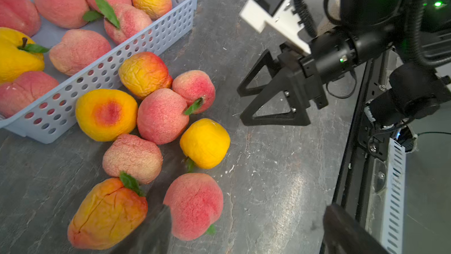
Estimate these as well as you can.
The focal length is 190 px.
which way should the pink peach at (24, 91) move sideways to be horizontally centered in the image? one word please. right
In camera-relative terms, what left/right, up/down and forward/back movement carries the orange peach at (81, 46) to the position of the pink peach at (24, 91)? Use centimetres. 3.4 cm to the left, 6.3 cm down, 4.2 cm back
